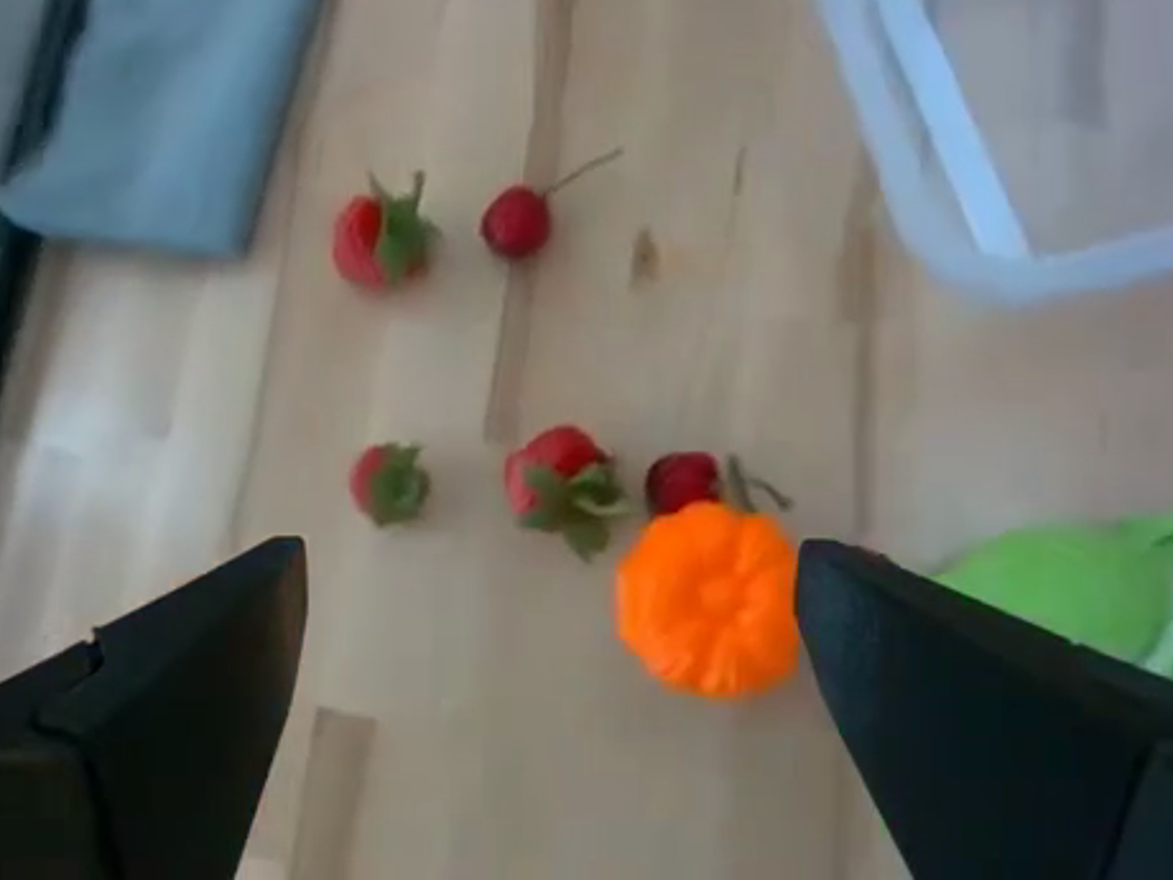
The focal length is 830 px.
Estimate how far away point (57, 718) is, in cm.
6.1
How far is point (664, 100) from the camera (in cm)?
28.7
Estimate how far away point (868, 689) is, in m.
0.090
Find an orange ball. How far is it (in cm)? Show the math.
Pixel: (707, 595)
Opposite edges: (706, 498), (706, 695)
Size in the image = 695 - 498 = 197 px
Real size ~ 5.1 cm
Depth = focal length * real size / size in the image = 830 * 5.1 / 197 = 21.5 cm
